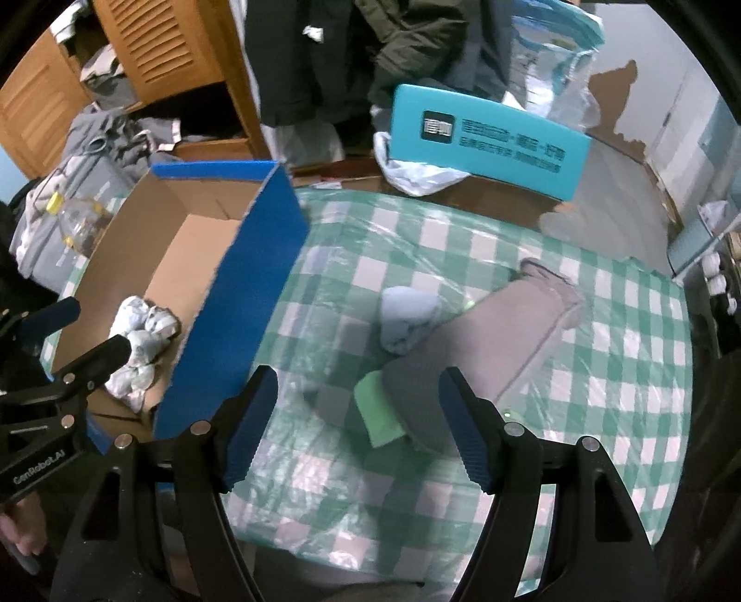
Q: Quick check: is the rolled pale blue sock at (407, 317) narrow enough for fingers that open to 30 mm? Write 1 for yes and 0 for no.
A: 0
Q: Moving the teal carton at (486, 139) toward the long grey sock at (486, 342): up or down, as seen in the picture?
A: down
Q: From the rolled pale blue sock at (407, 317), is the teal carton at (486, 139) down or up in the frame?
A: up
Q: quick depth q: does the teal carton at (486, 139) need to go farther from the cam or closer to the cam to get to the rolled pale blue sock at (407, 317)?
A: closer
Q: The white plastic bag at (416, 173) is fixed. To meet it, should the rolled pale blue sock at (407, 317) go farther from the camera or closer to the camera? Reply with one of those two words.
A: farther
